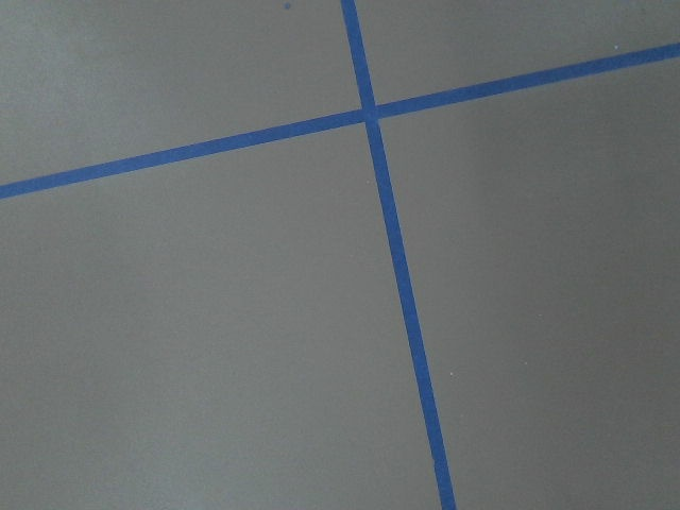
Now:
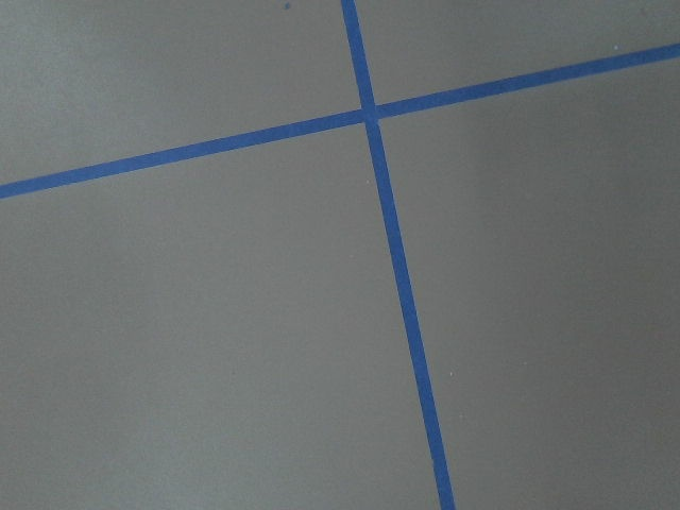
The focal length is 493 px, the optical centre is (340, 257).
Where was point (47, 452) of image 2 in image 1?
[52, 440]
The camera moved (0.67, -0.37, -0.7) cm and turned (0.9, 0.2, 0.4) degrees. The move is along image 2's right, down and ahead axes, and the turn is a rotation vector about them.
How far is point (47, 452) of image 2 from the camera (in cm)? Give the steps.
Same point in image 1: (52, 440)
Lens distortion: small
Corrected for the turn = (52, 440) rotated by (-0.9, -0.2, -0.4) degrees = (49, 451)
Parallax in x = 49 - 47 = 2 px, too small to triangulate
Depth by eye: about 37.6 cm
